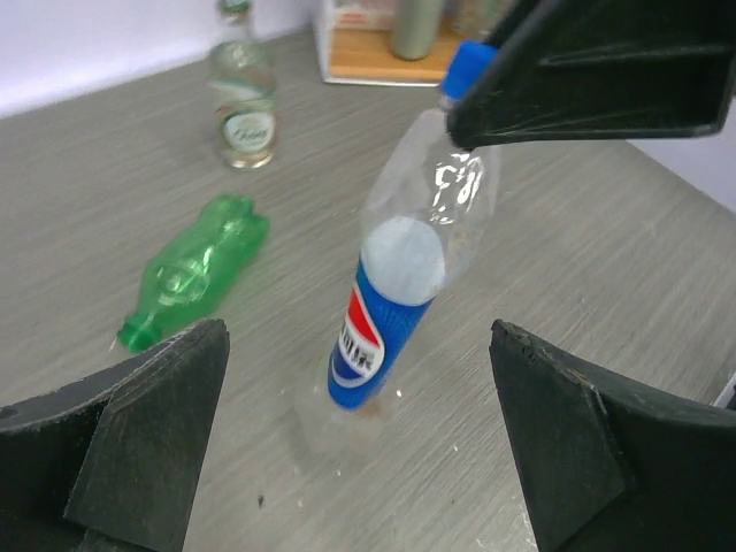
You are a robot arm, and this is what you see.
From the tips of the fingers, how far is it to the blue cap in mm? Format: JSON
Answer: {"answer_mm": 104}
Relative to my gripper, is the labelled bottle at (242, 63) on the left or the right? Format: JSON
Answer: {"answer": "left"}
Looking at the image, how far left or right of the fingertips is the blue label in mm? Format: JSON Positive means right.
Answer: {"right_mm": 8}
